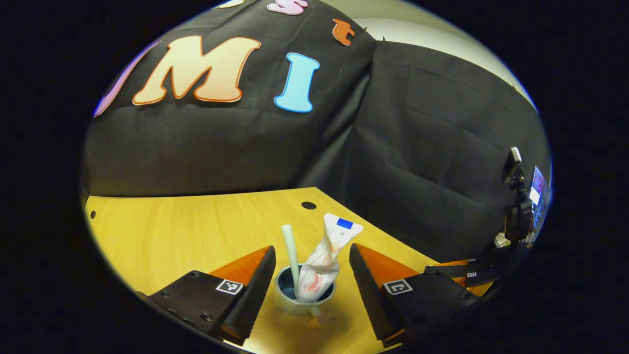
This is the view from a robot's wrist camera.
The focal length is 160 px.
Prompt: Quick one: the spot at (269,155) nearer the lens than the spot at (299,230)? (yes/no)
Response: No

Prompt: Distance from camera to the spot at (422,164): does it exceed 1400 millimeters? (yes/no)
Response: No

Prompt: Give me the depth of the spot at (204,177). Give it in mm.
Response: 434 millimeters

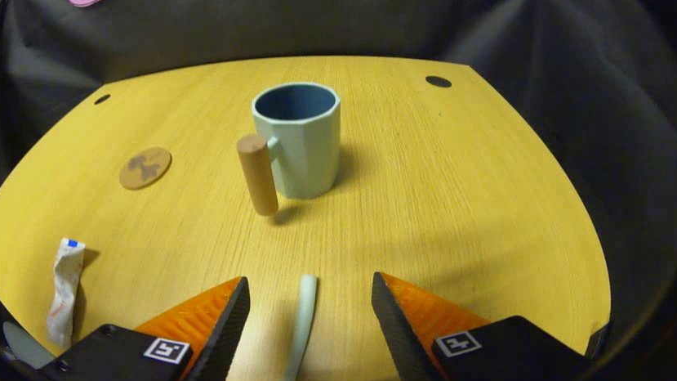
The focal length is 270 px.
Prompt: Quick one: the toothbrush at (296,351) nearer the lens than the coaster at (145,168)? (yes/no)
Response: Yes

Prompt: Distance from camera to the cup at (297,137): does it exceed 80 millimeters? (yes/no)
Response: Yes

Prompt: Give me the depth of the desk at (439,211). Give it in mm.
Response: 253 millimeters

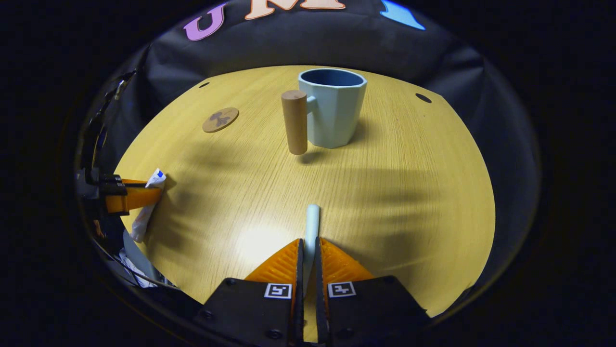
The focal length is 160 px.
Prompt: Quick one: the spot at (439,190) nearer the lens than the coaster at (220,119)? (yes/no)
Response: Yes

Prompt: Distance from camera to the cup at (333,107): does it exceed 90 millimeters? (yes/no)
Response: Yes

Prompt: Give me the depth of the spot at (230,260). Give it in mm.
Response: 131 millimeters

